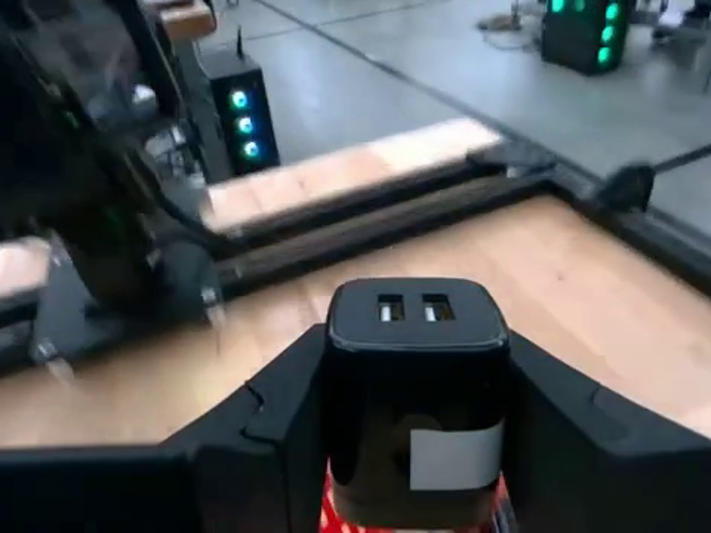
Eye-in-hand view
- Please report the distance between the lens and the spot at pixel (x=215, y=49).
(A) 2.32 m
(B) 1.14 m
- A
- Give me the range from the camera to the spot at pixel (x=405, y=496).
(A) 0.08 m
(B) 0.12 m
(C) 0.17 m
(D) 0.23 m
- A
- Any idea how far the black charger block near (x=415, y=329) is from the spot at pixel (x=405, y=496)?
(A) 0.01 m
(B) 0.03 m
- B
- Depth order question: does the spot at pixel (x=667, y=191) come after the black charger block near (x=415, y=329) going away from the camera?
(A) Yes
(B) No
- A
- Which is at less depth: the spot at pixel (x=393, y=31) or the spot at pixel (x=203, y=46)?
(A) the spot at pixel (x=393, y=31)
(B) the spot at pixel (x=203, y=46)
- B
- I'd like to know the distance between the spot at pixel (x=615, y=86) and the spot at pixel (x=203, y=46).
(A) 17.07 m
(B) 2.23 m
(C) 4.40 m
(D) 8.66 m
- B
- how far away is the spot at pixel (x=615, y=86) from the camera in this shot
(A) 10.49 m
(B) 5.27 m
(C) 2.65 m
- C
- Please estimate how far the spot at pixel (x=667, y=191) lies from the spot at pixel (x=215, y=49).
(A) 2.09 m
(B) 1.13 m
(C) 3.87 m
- A
